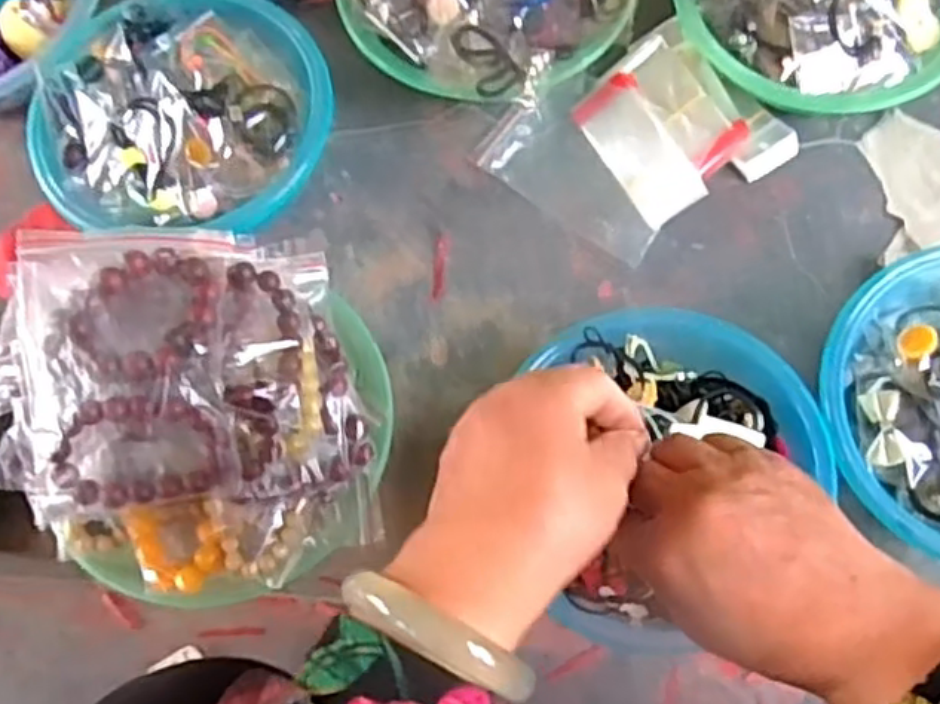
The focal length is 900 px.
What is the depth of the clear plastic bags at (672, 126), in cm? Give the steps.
Endpoints: (649, 32), (753, 181)
Actual size ≈ 14.7 cm
Size in pixels = √((753 − 649)² + (181 − 32)²) = 182 px
Depth = focal length × actual size / size in pixels = 900 × 14.7 / 182 = 72.7 cm
